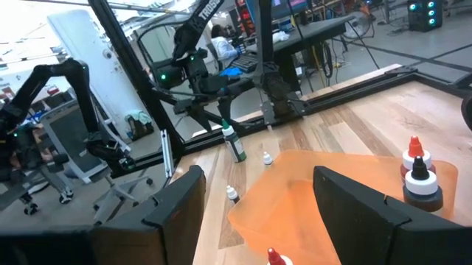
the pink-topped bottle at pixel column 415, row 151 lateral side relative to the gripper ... right
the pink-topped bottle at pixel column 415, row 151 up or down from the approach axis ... down
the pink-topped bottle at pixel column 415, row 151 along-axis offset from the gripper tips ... 0.155 m
